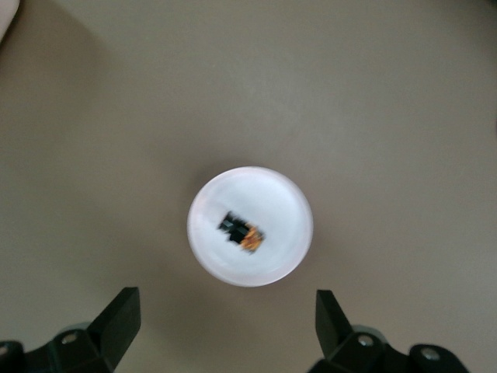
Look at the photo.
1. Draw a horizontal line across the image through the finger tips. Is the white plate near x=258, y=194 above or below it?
above
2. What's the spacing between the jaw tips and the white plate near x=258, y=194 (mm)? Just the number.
296
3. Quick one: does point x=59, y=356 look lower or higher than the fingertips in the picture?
lower
